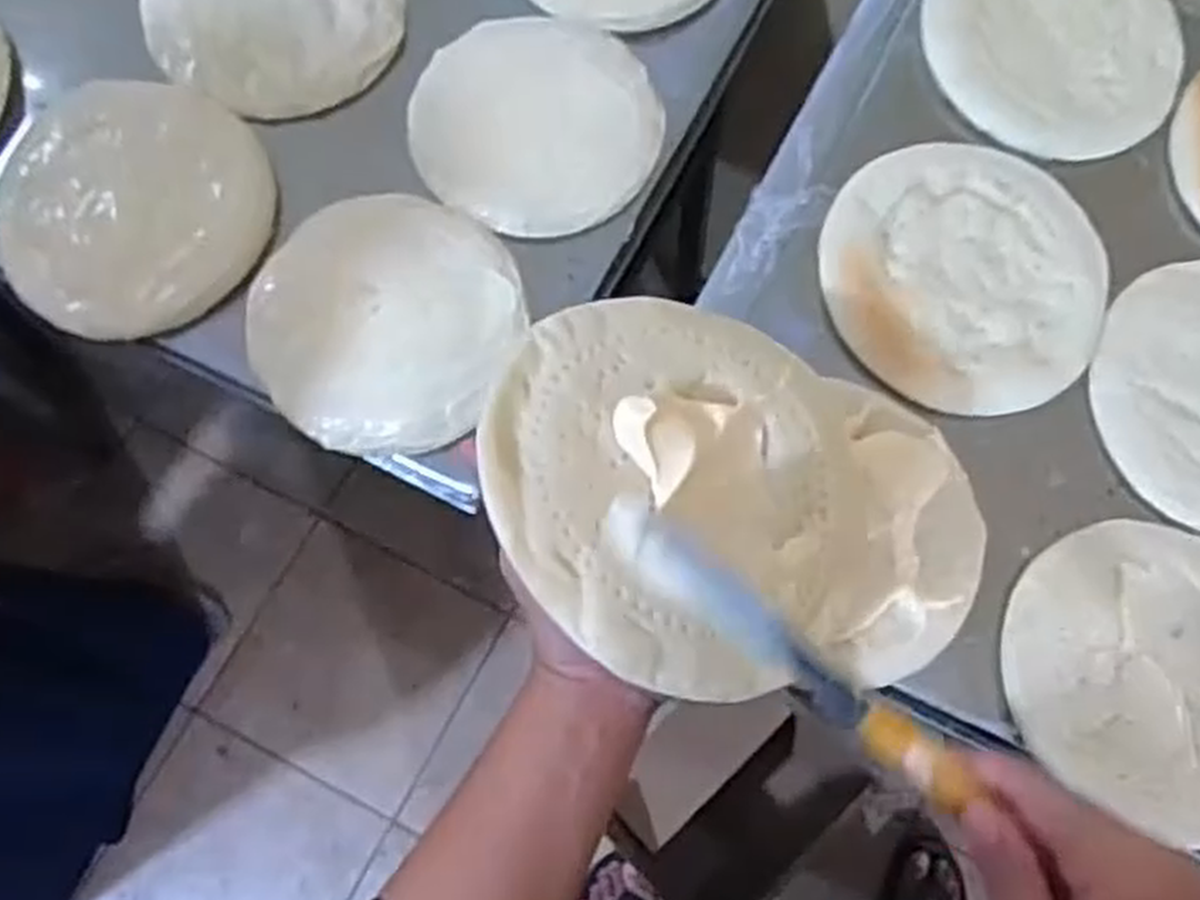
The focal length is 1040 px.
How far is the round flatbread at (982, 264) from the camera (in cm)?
72.0
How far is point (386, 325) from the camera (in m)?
0.766
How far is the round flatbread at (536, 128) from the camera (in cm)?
82.0
